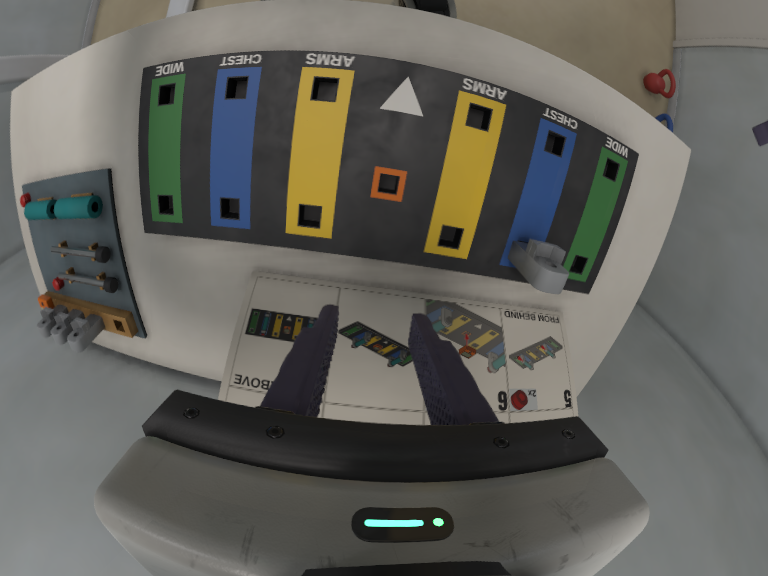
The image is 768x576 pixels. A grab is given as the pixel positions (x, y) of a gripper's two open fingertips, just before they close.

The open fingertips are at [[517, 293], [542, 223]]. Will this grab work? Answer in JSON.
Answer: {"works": true}

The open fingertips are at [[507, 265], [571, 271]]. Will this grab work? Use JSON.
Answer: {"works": true}

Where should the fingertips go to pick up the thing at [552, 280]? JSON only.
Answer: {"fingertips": [[528, 288], [555, 238]]}

